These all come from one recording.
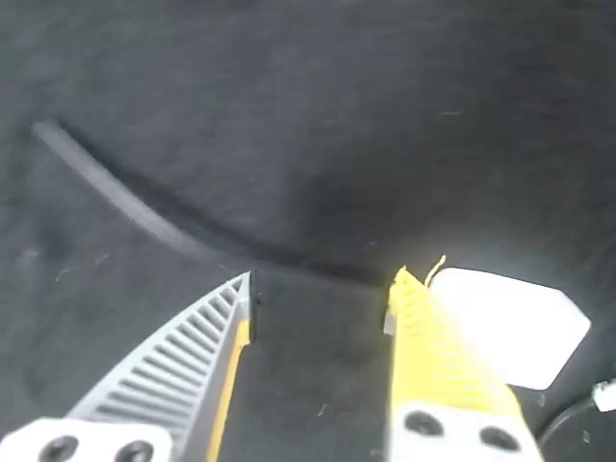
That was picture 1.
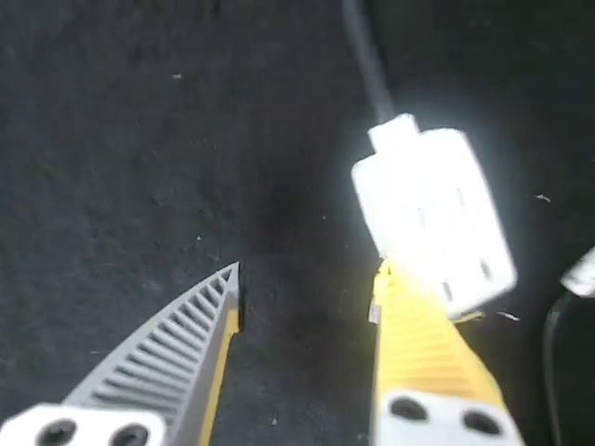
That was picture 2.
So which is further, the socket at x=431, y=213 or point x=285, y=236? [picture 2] point x=285, y=236
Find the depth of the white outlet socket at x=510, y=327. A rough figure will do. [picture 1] 157 mm
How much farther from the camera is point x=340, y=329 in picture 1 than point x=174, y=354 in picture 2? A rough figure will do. 76 mm
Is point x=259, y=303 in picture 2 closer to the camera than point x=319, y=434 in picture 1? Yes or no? yes
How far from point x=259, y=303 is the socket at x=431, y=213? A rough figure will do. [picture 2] 64 mm
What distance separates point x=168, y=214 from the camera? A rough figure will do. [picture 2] 138 mm
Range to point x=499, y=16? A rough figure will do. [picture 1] 121 mm
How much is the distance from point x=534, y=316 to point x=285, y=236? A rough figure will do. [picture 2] 86 mm
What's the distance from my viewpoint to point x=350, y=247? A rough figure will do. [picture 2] 137 mm
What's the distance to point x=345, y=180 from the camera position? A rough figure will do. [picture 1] 141 mm
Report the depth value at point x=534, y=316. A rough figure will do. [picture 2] 140 mm
